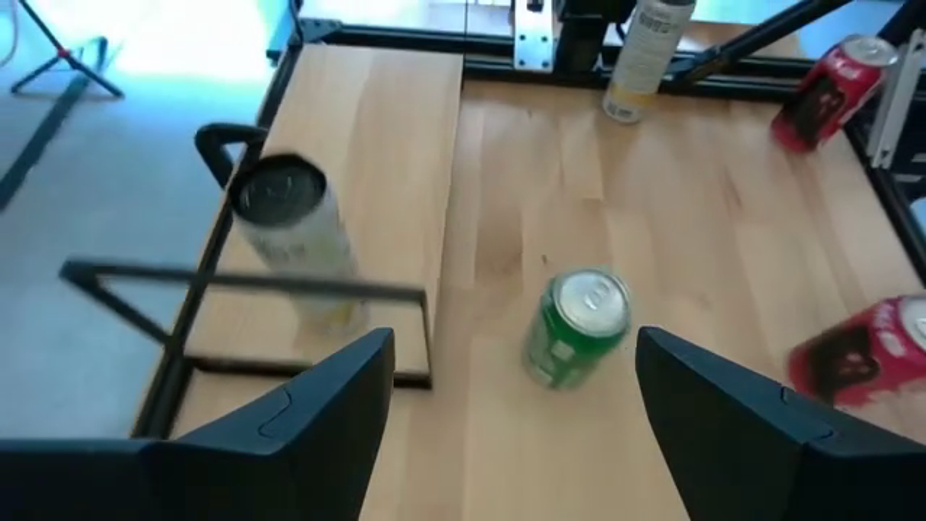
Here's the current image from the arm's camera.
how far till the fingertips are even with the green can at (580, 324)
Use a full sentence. The approach depth from the fingertips to the green can at (580, 324) is about 7.2 in.
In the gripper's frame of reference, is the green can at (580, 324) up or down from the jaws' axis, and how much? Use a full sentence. The up/down move of the end effector in its own frame that lines it up with the green can at (580, 324) is 3.5 in down.
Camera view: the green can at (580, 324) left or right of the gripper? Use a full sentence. With respect to the fingers, the green can at (580, 324) is located on the right.
